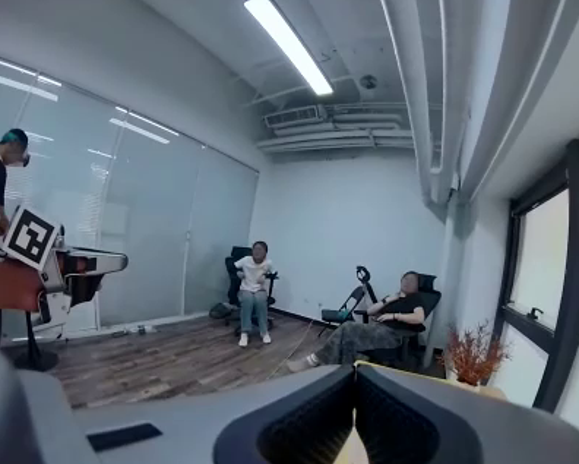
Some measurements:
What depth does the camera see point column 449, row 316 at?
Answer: 2.037 metres
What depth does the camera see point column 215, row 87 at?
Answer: 3.027 metres
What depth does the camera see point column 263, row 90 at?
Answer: 3.236 metres
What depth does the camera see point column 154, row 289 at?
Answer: 2.696 metres
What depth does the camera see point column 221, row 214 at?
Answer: 3.467 metres
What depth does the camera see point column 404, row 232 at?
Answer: 2.637 metres
